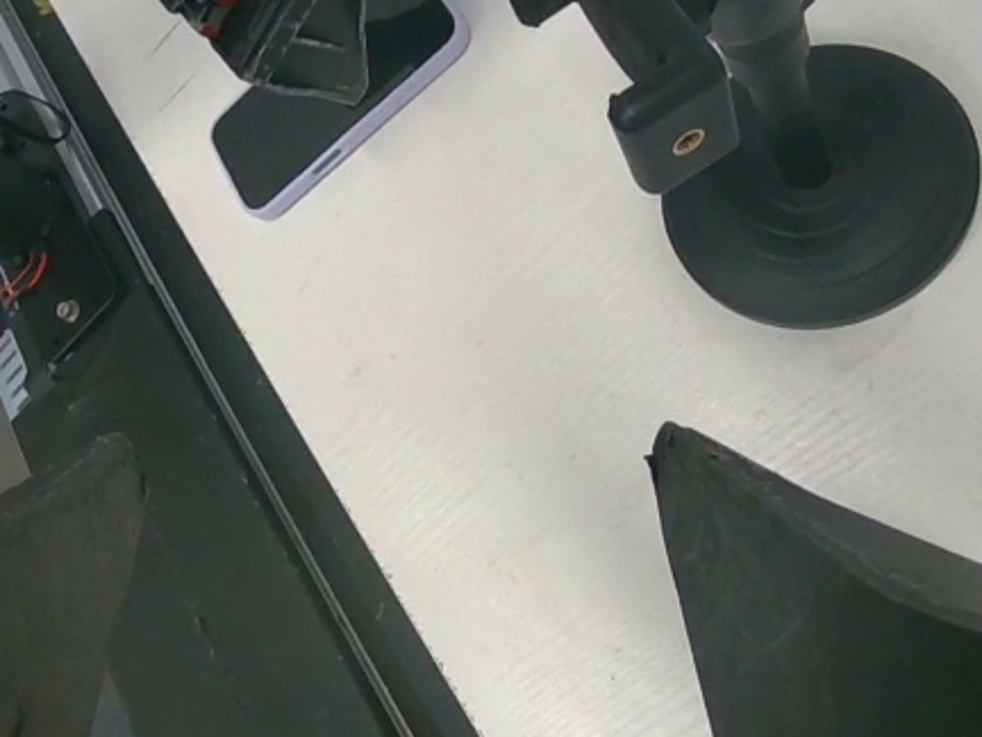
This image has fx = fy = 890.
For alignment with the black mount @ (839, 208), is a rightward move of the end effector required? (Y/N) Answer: Y.
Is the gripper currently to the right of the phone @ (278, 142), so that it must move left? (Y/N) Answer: Y.
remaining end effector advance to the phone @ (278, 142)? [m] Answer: 0.309 m more.
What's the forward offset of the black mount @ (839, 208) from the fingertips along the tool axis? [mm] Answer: 164 mm.
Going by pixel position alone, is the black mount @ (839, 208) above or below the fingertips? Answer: The black mount @ (839, 208) appears above the fingertips in the shot.
